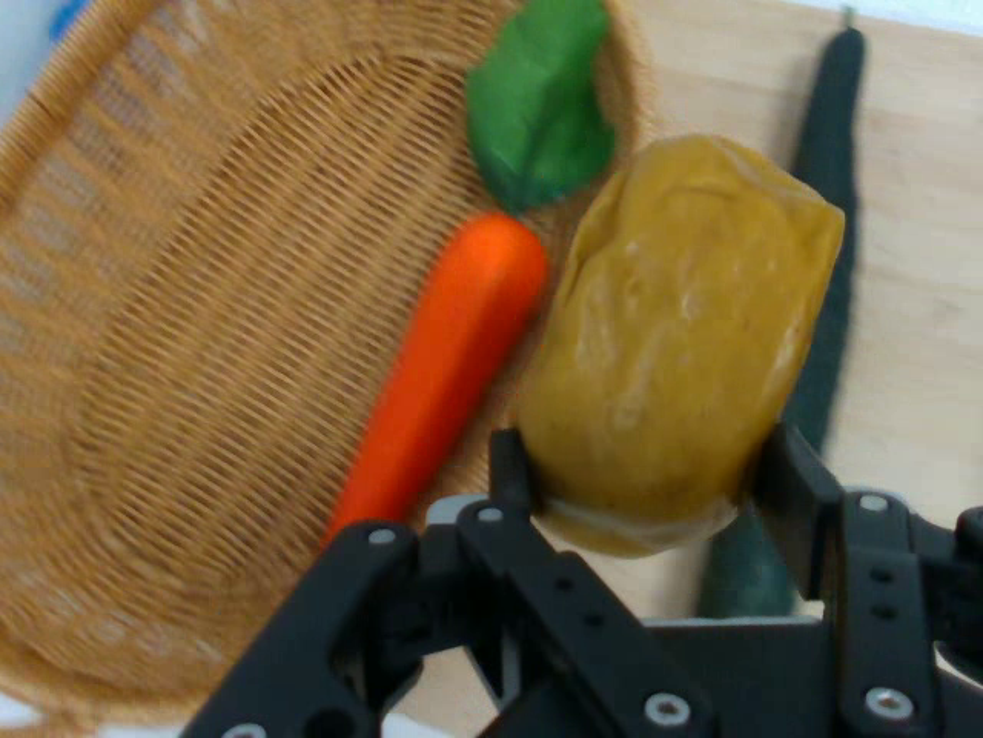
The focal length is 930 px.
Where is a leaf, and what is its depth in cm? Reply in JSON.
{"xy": [541, 137], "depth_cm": 38.0}
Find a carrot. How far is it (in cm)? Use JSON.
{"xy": [483, 292], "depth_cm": 36.7}
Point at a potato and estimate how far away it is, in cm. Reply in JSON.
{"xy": [667, 365], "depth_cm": 16.6}
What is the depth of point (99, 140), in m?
0.435
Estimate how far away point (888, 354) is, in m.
0.383
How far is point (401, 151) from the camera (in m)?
0.445
